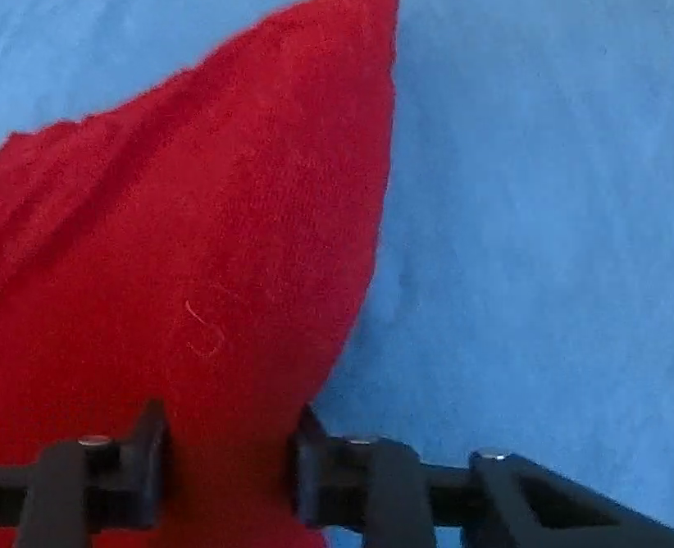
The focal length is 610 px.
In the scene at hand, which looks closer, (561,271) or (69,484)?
(69,484)

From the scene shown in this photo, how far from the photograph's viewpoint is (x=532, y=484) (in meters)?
0.086

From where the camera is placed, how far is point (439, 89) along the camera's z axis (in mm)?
227

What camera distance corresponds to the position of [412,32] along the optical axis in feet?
0.826

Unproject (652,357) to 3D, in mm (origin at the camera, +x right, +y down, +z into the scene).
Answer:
(86, 21, 149)

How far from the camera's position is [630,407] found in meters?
0.145

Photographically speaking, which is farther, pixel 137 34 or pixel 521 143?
pixel 137 34

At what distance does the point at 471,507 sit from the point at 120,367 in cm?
12.2

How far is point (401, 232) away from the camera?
7.72 inches

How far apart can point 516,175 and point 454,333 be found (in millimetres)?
59

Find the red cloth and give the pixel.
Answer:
[173, 215]

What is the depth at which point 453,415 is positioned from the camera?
0.159 meters

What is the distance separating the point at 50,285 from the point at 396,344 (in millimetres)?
120

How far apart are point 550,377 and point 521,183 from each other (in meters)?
0.066

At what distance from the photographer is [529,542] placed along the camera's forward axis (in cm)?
6.8

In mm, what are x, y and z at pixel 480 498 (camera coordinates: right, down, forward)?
(22, 33, 85)

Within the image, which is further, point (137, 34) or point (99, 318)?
point (137, 34)

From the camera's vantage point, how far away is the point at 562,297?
0.547 ft
